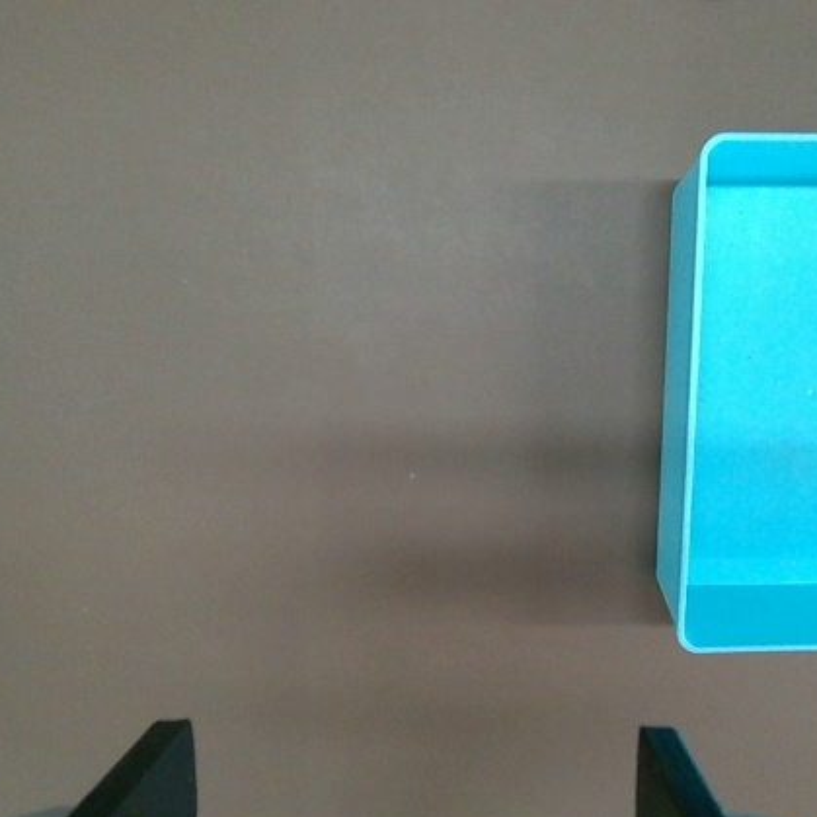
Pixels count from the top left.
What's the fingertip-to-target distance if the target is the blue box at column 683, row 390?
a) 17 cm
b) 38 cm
b
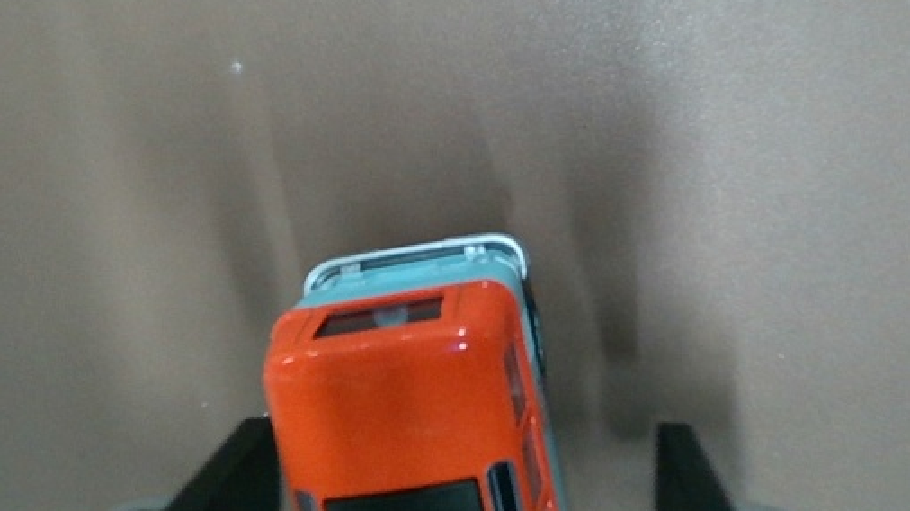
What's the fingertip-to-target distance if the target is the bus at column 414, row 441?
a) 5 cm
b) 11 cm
a
